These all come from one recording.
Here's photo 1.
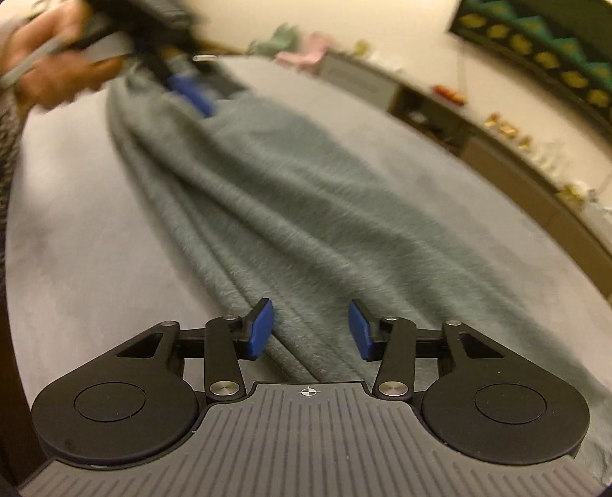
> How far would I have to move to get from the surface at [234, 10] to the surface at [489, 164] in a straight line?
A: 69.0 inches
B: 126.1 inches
B
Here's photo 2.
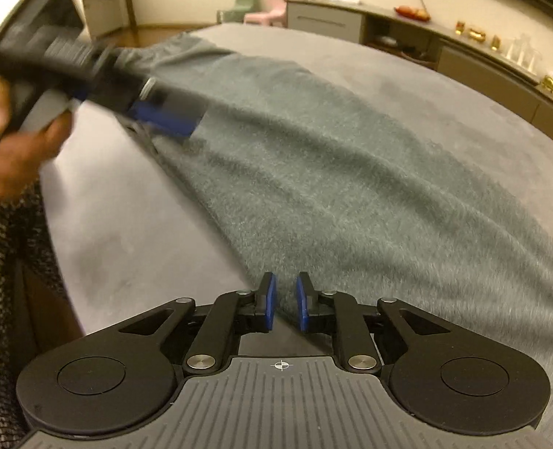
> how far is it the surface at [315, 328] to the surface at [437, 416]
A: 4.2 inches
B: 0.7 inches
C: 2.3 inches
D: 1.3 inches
C
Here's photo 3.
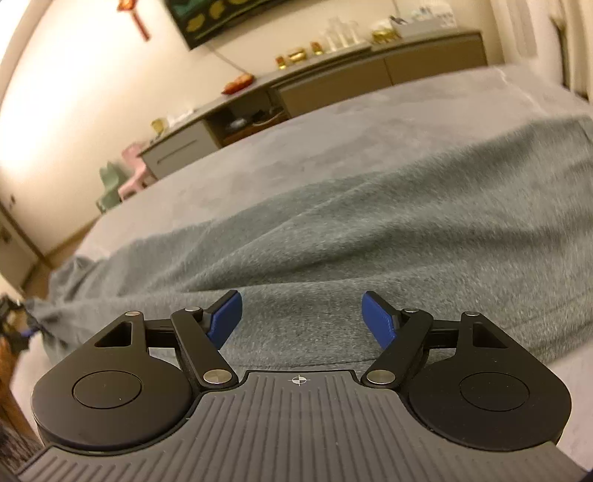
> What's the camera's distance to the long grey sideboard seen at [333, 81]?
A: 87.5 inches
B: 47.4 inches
B
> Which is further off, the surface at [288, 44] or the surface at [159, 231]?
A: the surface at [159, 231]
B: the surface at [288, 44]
B
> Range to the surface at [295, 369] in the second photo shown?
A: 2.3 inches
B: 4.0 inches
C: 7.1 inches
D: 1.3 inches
A
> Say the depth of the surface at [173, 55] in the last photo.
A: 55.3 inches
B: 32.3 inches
A
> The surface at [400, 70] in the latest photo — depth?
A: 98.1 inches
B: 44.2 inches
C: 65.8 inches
B
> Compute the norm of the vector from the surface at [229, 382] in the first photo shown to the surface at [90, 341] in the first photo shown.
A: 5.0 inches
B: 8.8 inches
A
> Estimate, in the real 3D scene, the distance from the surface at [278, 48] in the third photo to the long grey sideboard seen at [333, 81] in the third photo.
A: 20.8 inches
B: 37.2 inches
A
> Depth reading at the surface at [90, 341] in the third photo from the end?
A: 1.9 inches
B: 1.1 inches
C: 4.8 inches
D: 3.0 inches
C
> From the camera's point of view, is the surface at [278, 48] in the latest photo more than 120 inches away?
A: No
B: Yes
A
